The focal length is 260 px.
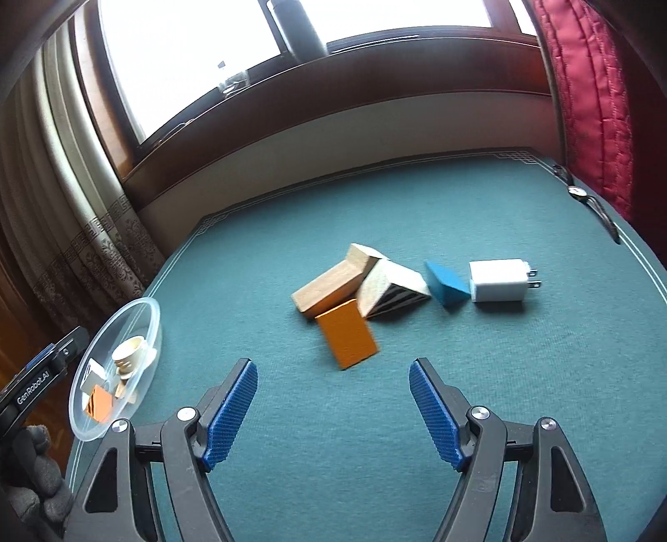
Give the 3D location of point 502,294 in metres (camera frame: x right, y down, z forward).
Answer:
(0.122, 0.002, 0.159)

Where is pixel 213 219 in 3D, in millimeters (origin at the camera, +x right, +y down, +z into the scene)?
(-278, -165, 525)

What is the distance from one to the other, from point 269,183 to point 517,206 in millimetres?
459

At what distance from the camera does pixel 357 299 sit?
0.214 m

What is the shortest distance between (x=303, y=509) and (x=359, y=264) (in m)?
0.199

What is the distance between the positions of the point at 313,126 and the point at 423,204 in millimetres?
272

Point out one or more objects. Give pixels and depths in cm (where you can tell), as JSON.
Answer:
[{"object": "white charger plug", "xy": [495, 279], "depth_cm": 15.7}, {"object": "orange block", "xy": [345, 334], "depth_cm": 17.6}, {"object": "small blue wedge", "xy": [445, 284], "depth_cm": 16.7}, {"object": "long wooden block", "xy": [329, 284], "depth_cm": 22.0}, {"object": "pale striped wedge", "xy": [391, 288], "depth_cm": 18.1}, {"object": "counter", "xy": [416, 417]}]

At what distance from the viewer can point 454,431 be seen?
0.213ft

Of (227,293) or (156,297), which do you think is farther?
(156,297)

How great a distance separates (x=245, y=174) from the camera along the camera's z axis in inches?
19.12

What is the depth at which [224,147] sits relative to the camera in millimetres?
438

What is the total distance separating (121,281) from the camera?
0.543 meters

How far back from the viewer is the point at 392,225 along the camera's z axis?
0.282m

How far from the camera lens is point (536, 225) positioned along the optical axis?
0.678 feet

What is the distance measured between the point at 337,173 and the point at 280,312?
0.339 m

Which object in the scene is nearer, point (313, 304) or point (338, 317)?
point (338, 317)

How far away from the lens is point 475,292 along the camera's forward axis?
166 millimetres
